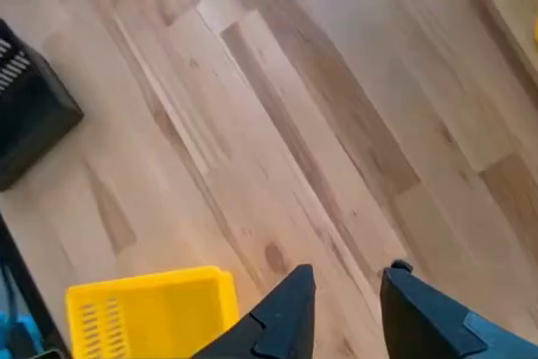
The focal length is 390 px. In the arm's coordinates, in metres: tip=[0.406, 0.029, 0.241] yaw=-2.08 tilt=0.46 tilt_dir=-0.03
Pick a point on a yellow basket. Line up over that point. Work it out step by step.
Yellow basket: pixel (146, 318)
Going straight down, the gripper lands at: (384, 247)
Gap right in the picture: about -0.238 m
Gap up in the picture: about -0.073 m
Picture right, in the arm's axes = (cos(yaw), sin(yaw)) = (cos(-2.08), sin(-2.08)) = (-0.487, -0.873)
Picture up, in the arm's axes = (-sin(yaw), cos(yaw)) = (0.873, -0.487)
Move = gap right * picture right + gap up * picture up = -0.238 * (-0.487, -0.873) + (-0.073) * (0.873, -0.487) = (0.052, 0.243) m
Target = tip + move = (0.406, 0.029) + (0.052, 0.243) = (0.458, 0.272) m
Length of the move = sqrt(0.052^2 + 0.243^2) = 0.249 m
Lined up to begin with (within 0.02 m)? 0.249 >= 0.02, so no
